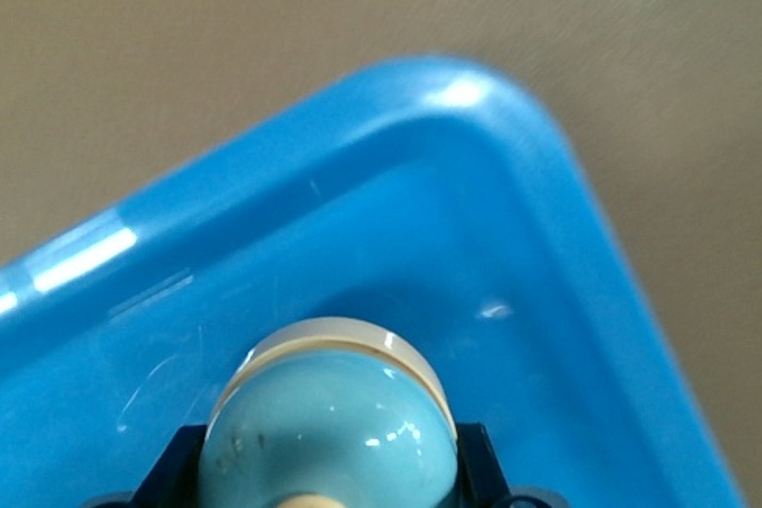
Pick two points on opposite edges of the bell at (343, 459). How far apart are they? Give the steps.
Actual size ≈ 5.5 cm
Edges: (200, 459), (456, 459)
Apparent size = 456 - 200 = 256 px
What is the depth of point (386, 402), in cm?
12.6
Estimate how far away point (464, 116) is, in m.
0.135
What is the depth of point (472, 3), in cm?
16.5
